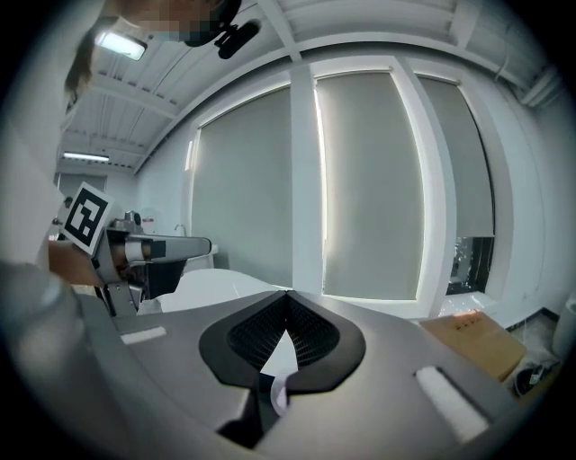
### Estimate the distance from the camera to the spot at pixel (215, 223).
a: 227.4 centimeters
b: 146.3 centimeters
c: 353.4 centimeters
b: 146.3 centimeters

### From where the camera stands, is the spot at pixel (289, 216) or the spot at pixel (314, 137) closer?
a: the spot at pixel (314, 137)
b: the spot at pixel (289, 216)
a: the spot at pixel (314, 137)

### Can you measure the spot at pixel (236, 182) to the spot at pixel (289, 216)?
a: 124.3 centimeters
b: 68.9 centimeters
b: 68.9 centimeters

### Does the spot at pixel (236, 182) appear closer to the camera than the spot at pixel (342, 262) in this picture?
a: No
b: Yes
a: No

